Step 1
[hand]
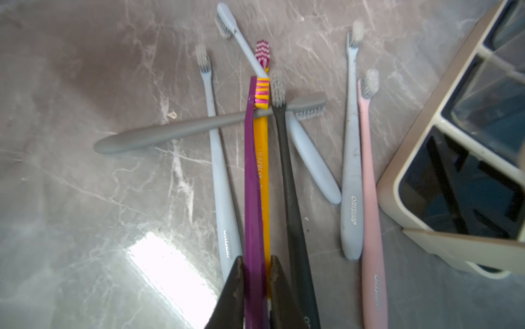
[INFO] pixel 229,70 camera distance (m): 0.169
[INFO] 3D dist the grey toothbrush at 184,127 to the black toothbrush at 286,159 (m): 0.088
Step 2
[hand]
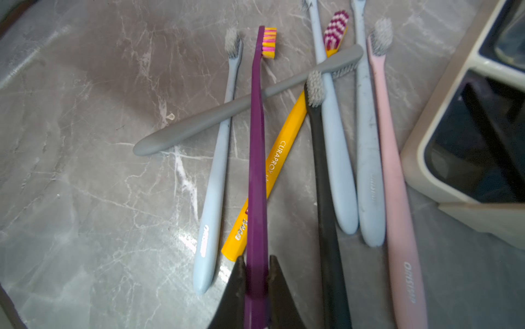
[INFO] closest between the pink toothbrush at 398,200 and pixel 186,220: pink toothbrush at 398,200
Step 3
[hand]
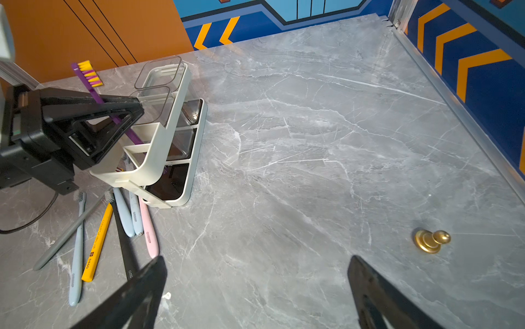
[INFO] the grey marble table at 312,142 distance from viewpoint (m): 0.330
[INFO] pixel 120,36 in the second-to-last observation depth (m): 0.195
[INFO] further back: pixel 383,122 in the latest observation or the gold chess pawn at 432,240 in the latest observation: pixel 383,122 in the latest observation
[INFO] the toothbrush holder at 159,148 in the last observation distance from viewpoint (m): 0.250
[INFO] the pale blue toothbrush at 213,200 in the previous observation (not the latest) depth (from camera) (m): 0.131
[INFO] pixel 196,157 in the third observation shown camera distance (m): 0.353
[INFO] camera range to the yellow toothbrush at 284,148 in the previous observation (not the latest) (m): 0.129
